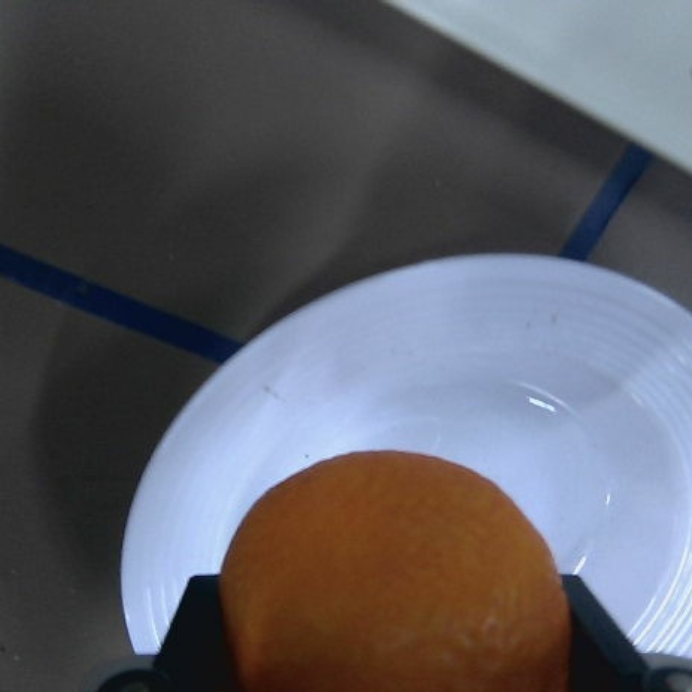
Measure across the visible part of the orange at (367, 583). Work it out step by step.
Physical size ≈ 7.1 cm
Edges: (221, 583), (560, 583)
Apparent size = 560 − 221 = 339 px
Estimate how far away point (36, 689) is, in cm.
24.8
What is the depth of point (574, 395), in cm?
23.2
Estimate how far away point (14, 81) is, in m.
0.182
